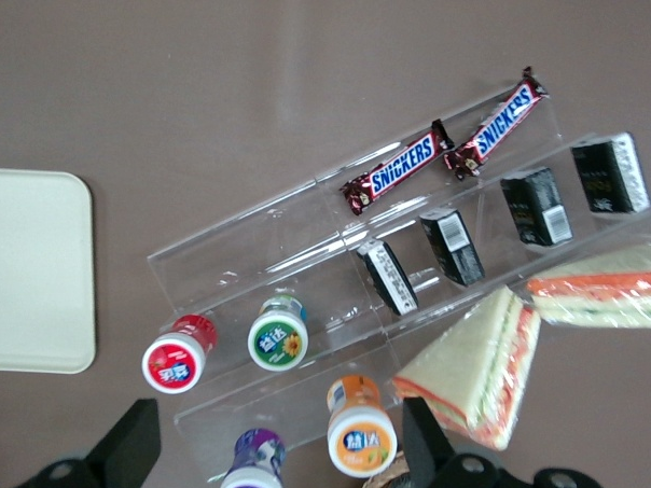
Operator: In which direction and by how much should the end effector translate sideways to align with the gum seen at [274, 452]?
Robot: 2.6 cm left
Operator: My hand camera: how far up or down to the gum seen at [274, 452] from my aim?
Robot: 15.9 cm down
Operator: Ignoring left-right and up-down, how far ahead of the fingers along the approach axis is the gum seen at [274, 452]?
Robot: about 21.7 cm
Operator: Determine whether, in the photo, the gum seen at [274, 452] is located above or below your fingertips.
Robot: below
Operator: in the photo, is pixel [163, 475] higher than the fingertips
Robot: no
